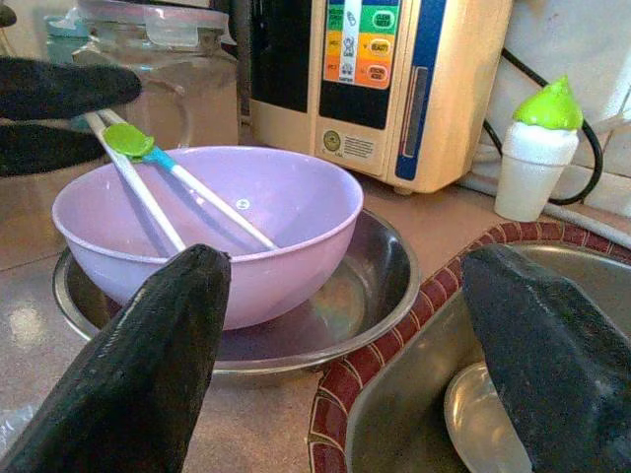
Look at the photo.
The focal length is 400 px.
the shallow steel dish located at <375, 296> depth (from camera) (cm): 22
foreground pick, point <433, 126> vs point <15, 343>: point <15, 343>
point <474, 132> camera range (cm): 36
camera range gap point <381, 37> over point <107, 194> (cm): 10
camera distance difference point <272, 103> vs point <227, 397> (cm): 24
